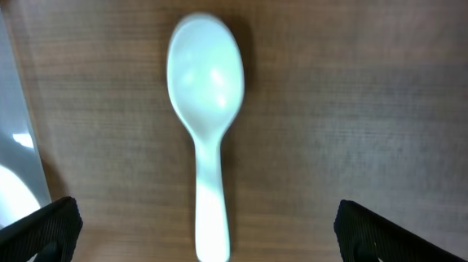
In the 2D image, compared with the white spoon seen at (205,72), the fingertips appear lower.
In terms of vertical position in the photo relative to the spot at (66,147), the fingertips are further down.
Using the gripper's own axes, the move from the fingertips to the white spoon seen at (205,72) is 0 cm left, 4 cm up and 3 cm forward.
